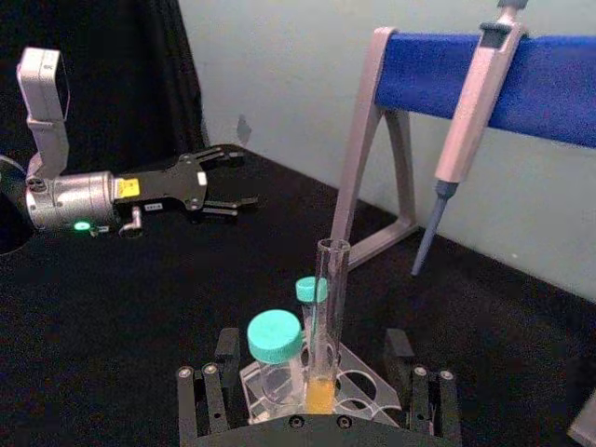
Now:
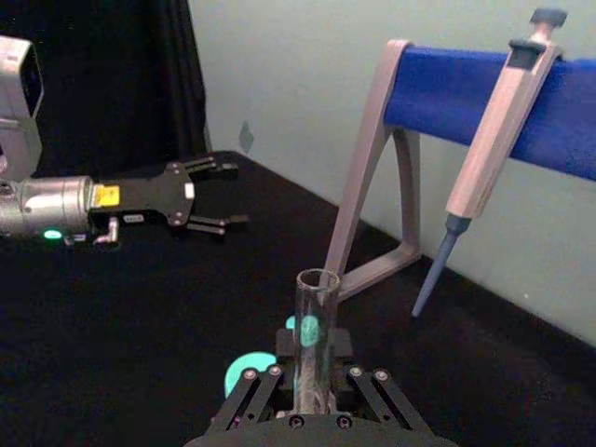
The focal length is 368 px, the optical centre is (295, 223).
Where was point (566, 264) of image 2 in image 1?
[548, 223]
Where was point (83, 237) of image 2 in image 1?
[106, 228]
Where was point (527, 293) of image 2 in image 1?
[515, 253]
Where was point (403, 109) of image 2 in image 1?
[392, 91]
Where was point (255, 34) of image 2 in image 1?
[247, 30]
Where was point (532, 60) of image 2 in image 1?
[500, 40]
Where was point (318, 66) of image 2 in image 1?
[310, 57]
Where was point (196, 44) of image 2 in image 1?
[188, 42]
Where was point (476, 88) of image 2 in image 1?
[455, 67]
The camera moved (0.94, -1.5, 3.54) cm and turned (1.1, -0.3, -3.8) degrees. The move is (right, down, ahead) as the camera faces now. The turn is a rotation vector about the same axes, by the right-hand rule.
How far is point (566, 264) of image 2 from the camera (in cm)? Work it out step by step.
Same point in image 1: (548, 223)
Lens distortion: small
With the camera's turn undone = (548, 223) rotated by (-1.1, 0.3, 3.8) degrees = (550, 247)
Parallax in y = 247 - 264 = -17 px
Pixels from centre = 247 - 223 = 24 px
Depth = (focal length × move down - pixels from centre × move ahead) / parallax = (368 × (-1.5) - 24 × 3.54) / (-17) = (-552 - 84.96) / (-17) = -636.96 / (-17) = 37.5 cm
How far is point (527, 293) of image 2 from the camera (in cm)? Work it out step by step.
Same point in image 1: (515, 253)
Lens distortion: small
With the camera's turn undone = (515, 253) rotated by (-1.1, 0.3, 3.8) degrees = (515, 275)
Parallax in y = 275 - 293 = -18 px
Pixels from centre = 275 - 223 = 52 px
Depth = (focal length × move down - pixels from centre × move ahead) / parallax = (368 × (-1.5) - 52 × 3.54) / (-18) = (-552 - 184.08) / (-18) = -736.08 / (-18) = 40.9 cm
